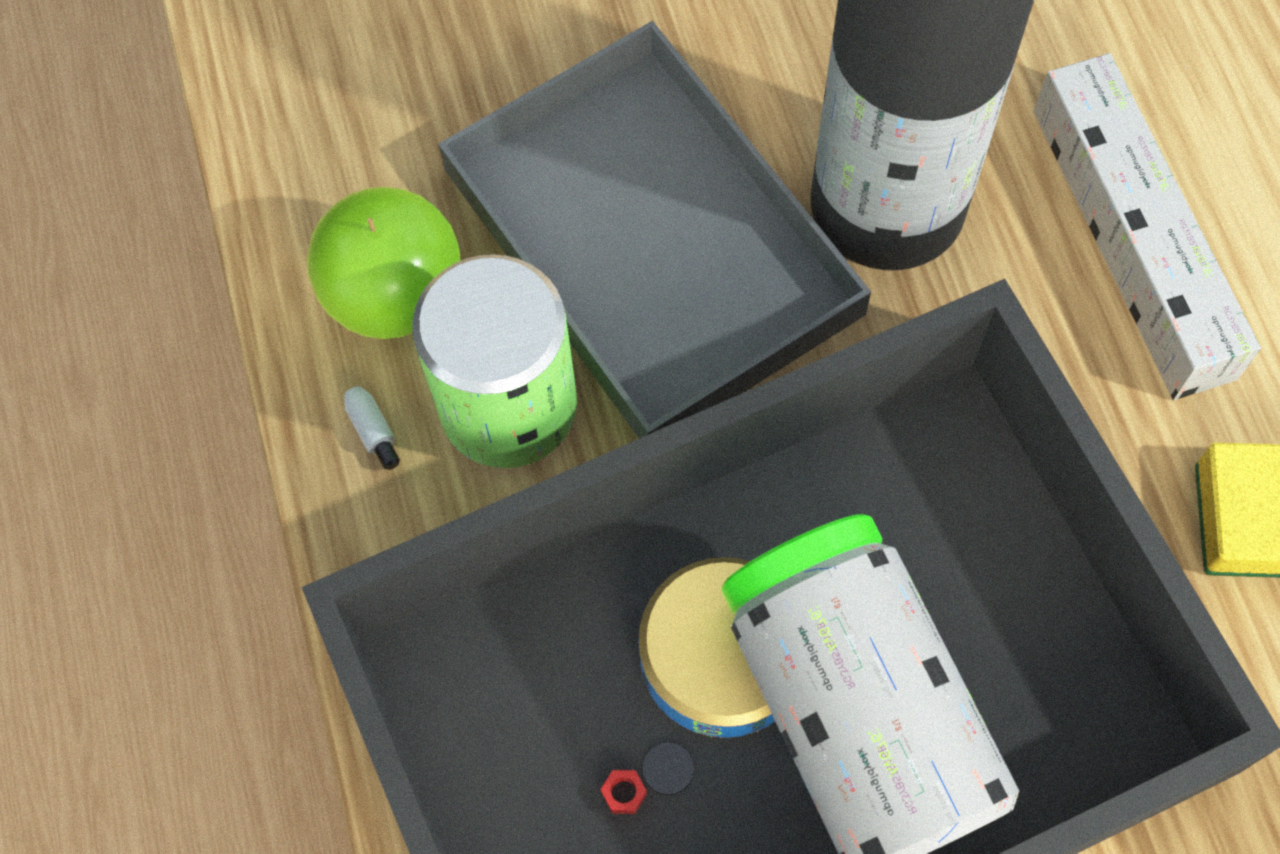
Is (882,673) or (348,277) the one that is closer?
(882,673)

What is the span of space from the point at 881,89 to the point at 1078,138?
0.614 feet

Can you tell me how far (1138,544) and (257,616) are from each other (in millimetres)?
973

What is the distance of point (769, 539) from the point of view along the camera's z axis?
2.982 feet

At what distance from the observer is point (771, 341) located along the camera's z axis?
95.1 centimetres

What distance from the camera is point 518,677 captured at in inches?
34.83

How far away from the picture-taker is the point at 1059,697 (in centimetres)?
87.5

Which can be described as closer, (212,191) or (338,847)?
(212,191)

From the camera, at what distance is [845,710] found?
763mm

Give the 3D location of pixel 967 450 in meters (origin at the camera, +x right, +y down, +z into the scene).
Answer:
(0.173, 0.012, 0.925)

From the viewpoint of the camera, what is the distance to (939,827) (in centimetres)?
74.6

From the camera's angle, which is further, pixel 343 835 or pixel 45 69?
pixel 45 69

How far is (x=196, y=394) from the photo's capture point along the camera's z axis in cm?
168.2

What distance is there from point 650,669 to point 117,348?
1.013 meters

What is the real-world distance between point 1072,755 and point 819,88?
403 millimetres

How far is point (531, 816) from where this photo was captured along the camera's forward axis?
0.859 m

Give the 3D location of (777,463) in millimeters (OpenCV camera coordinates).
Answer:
(73, 19, 925)
